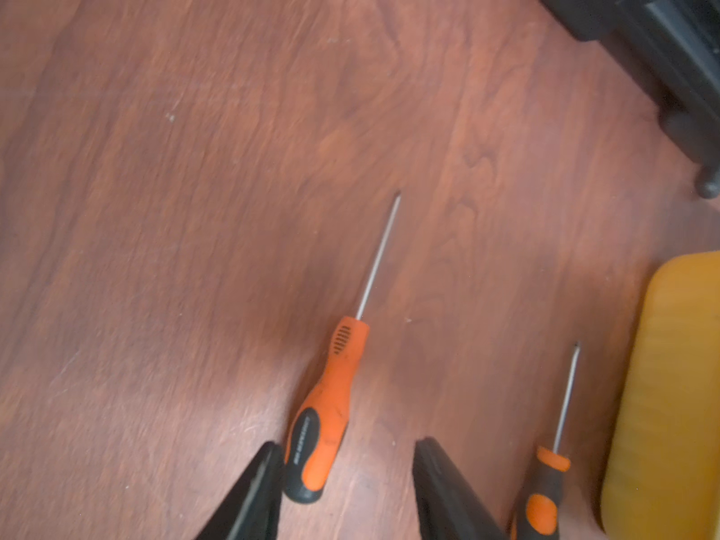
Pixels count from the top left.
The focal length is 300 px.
Q1. Suppose a fan blew on the yellow storage box at (x=698, y=364) from the side that faces away from the centre of the picture. Which way would it get pushed, right or left?
A1. left

Q2. If the yellow storage box at (x=698, y=364) slid sideways at a constant speed, which way, right or left, would get it out of the photo sooner?
A2. right

